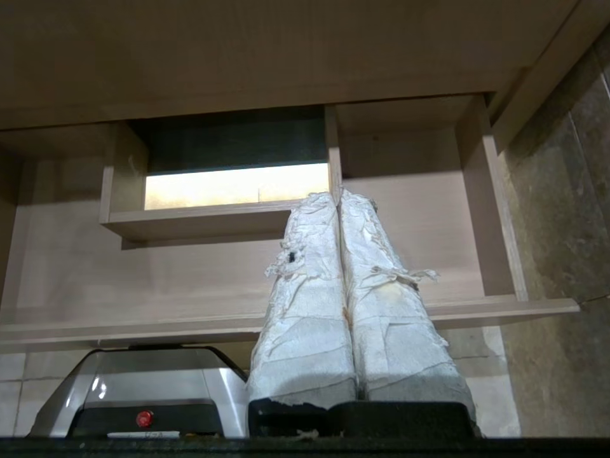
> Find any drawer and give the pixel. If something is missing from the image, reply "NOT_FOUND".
x=82, y=280
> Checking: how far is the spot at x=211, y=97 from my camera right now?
64.4 centimetres
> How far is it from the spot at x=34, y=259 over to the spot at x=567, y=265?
98.7 centimetres
